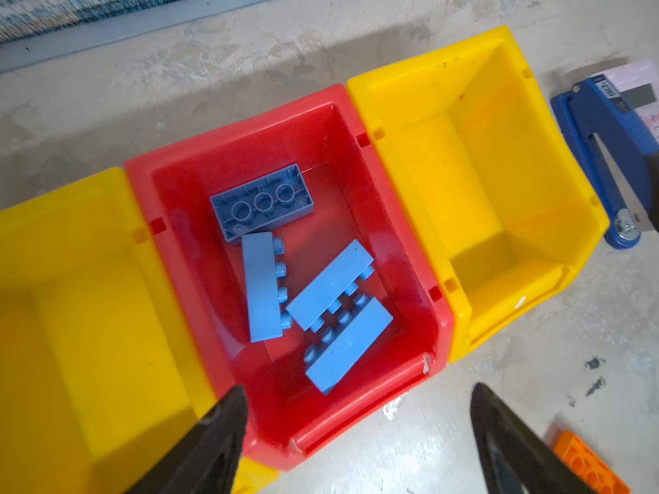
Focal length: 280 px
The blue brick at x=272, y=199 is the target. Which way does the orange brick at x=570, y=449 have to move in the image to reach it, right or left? left
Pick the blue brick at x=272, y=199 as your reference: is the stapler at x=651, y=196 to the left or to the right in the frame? right
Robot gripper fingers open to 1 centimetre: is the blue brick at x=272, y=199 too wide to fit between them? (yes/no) yes
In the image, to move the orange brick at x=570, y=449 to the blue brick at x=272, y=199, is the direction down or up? up
